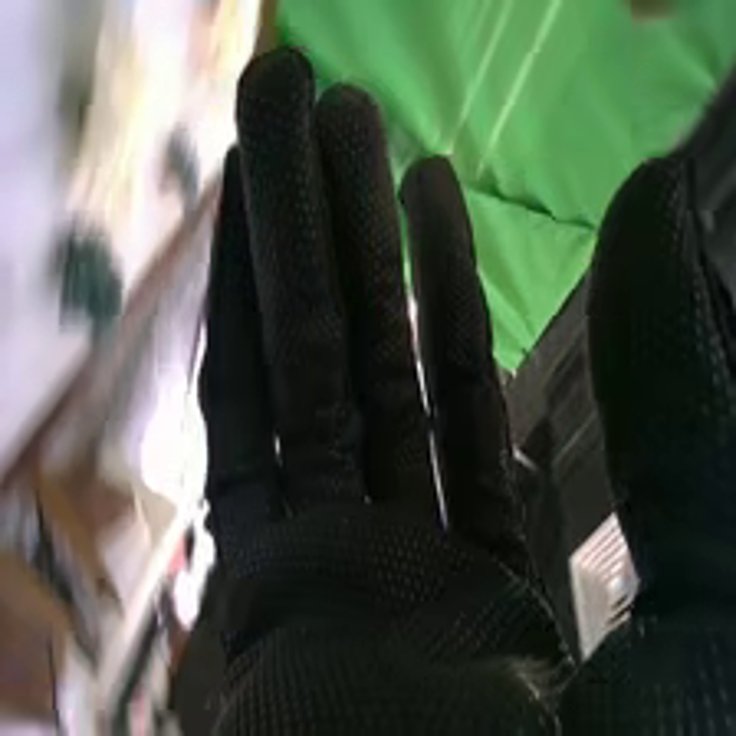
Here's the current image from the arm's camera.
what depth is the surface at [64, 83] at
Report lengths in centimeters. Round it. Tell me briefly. The camera is separated from the surface at [64, 83] by 18 cm.
